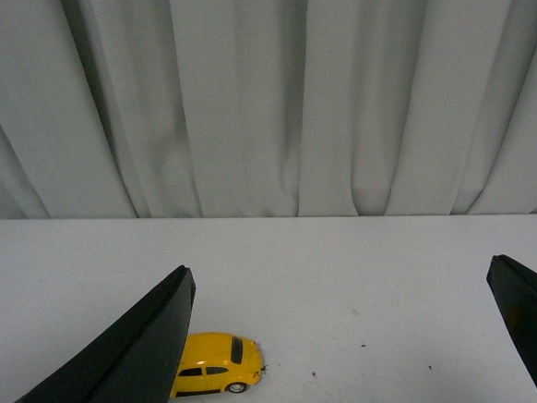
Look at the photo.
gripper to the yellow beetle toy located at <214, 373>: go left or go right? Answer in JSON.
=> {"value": "left"}
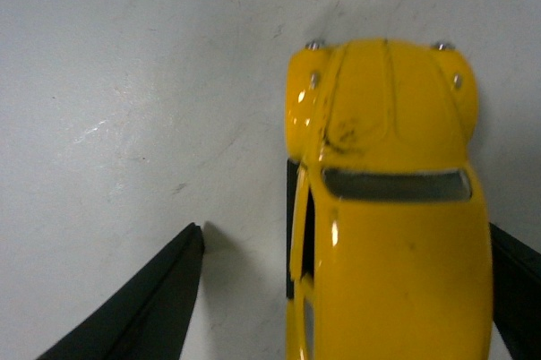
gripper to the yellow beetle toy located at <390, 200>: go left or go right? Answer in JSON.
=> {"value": "right"}
